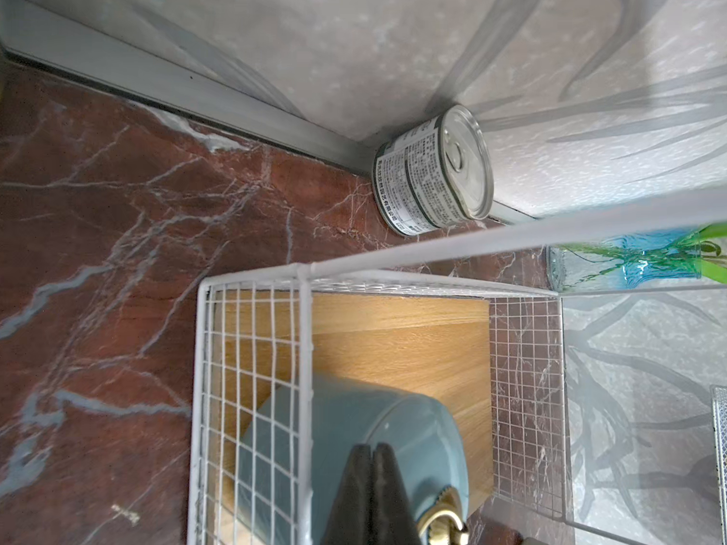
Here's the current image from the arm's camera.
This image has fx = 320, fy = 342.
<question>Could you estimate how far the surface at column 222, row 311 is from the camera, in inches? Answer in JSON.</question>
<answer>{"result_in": 5.9}</answer>
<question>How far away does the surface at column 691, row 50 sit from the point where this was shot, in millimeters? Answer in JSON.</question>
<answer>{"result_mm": 186}</answer>
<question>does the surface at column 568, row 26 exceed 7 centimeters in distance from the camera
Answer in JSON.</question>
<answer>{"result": true}</answer>
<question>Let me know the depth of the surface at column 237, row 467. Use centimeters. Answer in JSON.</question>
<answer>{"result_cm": 12.8}</answer>
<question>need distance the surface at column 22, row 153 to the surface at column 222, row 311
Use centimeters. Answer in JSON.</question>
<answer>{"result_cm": 8.4}</answer>
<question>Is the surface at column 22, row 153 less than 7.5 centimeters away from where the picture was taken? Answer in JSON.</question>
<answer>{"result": false}</answer>
